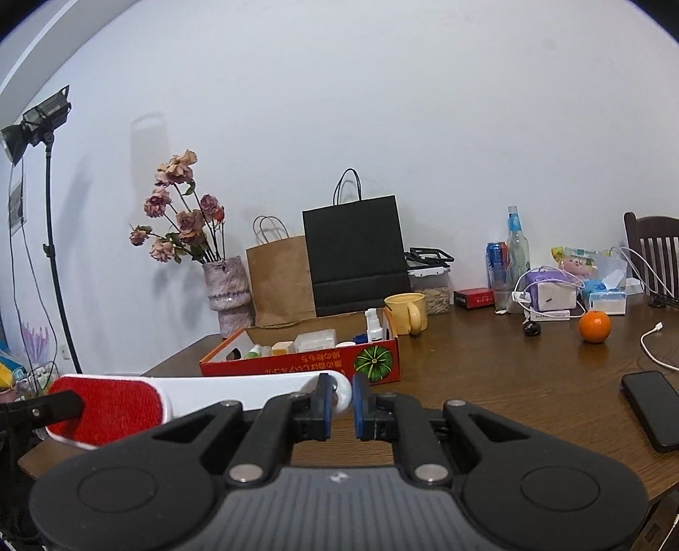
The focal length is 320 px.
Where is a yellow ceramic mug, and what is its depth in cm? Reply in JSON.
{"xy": [406, 307], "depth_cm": 68.2}
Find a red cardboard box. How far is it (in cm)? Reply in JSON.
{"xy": [376, 360], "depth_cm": 47.3}
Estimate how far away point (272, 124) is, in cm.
87.7
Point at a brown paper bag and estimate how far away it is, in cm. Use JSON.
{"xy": [279, 265], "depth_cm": 91.1}
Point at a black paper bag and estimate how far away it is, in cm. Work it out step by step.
Position in the image: (354, 242)
Opposite edges: (309, 263), (403, 248)
Span in pixels = √((403 - 309)² + (263 - 248)²) = 95 px
Physical span ≈ 25.2 cm
Distance from the camera = focal length · physical span / span in pixels = 320 · 25.2 / 95 = 84.9 cm
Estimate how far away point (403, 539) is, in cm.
3.8
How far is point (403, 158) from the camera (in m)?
0.84
